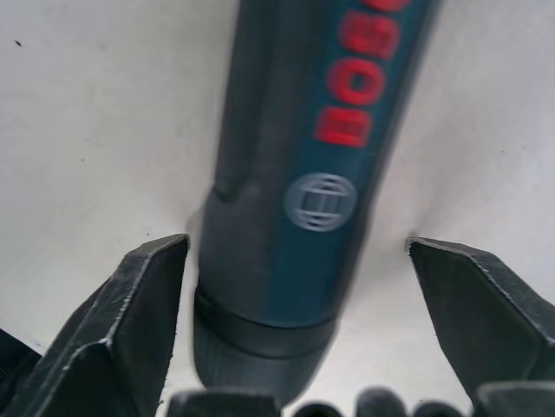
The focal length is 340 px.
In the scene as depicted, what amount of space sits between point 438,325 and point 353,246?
3.6 centimetres

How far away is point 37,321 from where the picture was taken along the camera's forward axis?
12.7cm

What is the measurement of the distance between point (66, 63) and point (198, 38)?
0.114 feet

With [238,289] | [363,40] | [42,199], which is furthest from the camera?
[42,199]

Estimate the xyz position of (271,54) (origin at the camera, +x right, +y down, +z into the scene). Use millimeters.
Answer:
(-1, -27, 61)

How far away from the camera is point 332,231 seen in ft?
0.230

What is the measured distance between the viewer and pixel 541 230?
9.8cm

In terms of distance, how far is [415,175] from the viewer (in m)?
0.091

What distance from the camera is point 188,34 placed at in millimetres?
77

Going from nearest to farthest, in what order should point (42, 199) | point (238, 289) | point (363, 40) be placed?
1. point (363, 40)
2. point (238, 289)
3. point (42, 199)

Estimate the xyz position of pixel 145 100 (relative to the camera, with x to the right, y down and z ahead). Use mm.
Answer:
(-34, -27, 86)

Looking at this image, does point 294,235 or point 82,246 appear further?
point 82,246

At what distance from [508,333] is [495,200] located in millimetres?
43

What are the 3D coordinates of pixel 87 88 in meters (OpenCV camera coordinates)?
(-0.048, -0.030, 0.086)

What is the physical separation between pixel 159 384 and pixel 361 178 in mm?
63

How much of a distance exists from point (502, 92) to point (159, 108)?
8.4cm

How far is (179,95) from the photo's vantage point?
0.084m

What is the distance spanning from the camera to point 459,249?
7.9 cm

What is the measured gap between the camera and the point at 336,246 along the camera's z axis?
0.239 feet

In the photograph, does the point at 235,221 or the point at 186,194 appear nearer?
the point at 235,221

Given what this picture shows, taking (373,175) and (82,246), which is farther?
(82,246)

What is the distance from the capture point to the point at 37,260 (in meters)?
0.113

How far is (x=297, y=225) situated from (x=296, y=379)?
47mm
